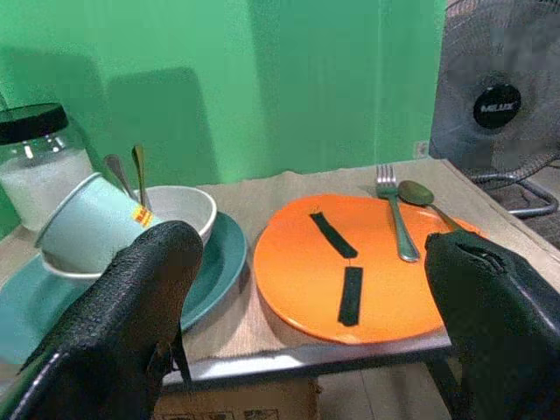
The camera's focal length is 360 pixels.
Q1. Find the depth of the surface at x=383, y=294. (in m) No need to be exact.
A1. Approximately 0.31 metres.

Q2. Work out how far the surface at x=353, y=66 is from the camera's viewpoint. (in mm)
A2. Estimated at 489 millimetres.

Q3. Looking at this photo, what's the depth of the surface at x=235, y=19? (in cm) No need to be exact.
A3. It's 45 centimetres away.

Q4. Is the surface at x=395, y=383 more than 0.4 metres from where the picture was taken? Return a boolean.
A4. True

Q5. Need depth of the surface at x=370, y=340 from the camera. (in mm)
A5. The camera is 263 millimetres from the surface at x=370, y=340.

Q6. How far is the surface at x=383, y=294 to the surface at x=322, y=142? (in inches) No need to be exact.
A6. Roughly 12 inches.

